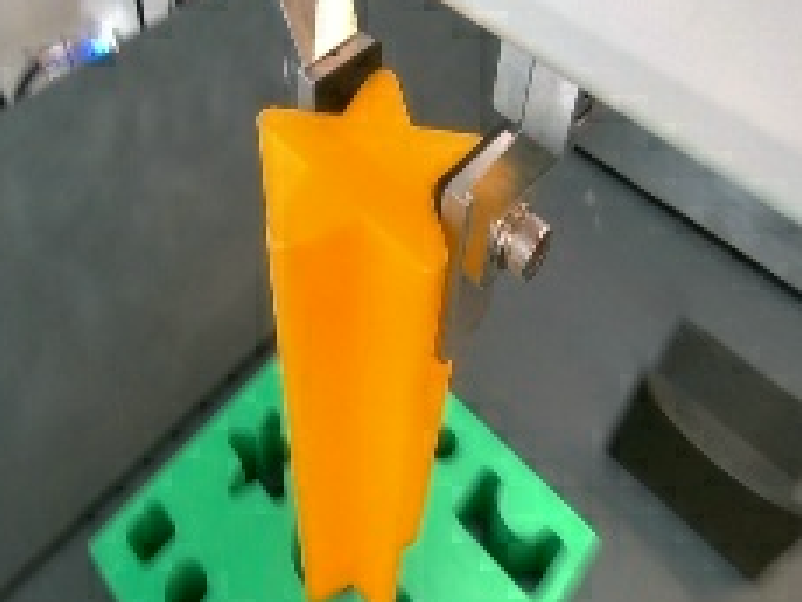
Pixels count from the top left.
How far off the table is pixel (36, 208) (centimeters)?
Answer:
It's 12.9 centimeters up.
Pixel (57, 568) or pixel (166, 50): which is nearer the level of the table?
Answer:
It's pixel (57, 568).
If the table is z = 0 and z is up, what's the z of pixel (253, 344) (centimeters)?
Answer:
Its height is 0.0 centimeters.
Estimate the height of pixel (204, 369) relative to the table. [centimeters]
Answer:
Its height is 1.5 centimeters.
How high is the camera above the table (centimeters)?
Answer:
The camera is at 37.2 centimeters.
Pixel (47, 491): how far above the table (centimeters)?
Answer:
It's 2.5 centimeters up.
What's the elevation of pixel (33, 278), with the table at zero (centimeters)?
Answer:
Its height is 10.6 centimeters.
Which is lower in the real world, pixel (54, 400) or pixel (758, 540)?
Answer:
Pixel (758, 540) is lower.
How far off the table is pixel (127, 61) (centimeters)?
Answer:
Its height is 16.0 centimeters.
